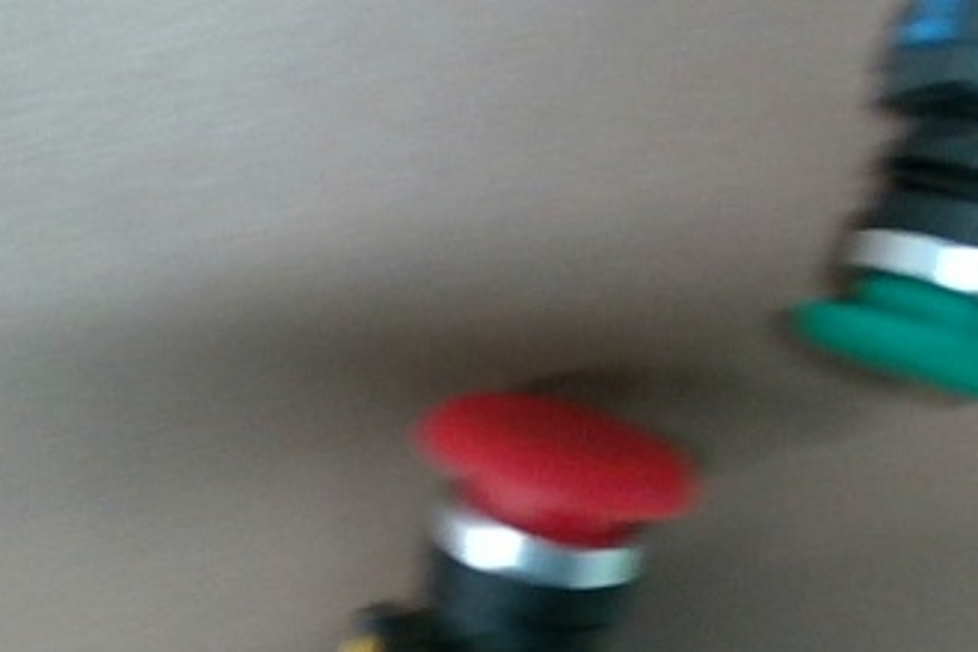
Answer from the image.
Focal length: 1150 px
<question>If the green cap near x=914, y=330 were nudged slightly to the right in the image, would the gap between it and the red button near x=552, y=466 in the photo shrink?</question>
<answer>No.</answer>
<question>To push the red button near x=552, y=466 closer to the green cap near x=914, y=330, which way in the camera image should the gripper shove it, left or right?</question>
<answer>Right.</answer>
